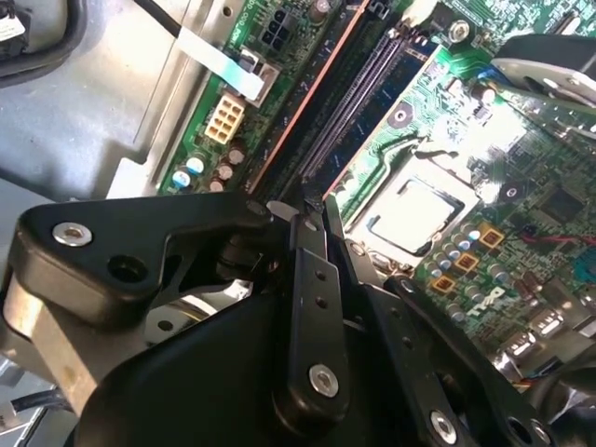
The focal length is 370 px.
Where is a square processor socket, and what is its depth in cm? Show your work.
Pixel: (423, 200)
Edge pixels: (374, 250), (449, 172)
Size in the image = √((449 − 374)² + (250 − 172)²) = 108 px
Physical size ≈ 5.5 cm
Distance = focal length × physical size / size in the image = 370 × 5.5 / 108 = 18.8 cm
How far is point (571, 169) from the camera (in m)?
0.184
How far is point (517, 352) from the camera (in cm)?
24.3
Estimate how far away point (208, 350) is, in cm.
6.7
